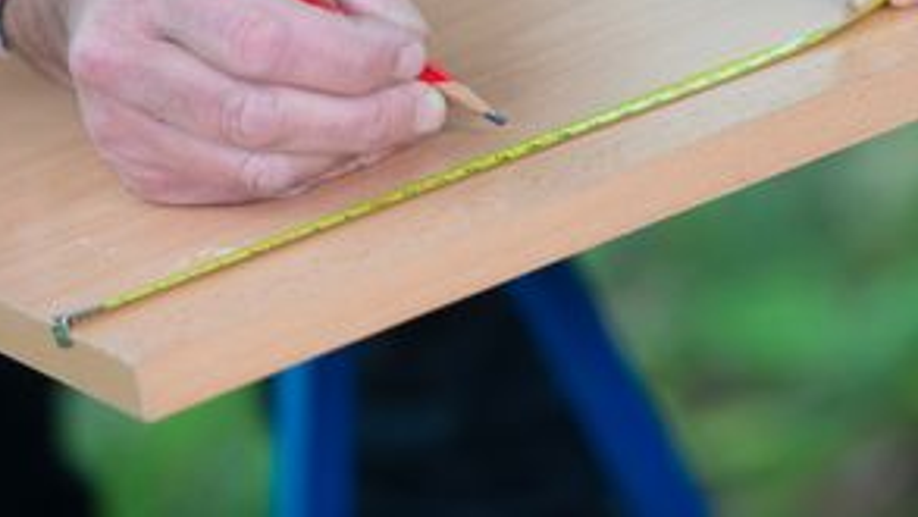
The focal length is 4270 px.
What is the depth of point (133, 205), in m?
1.25
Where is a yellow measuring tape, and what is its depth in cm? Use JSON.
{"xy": [471, 170], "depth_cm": 121.7}
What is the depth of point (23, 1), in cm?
132.6
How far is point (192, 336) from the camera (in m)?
1.14
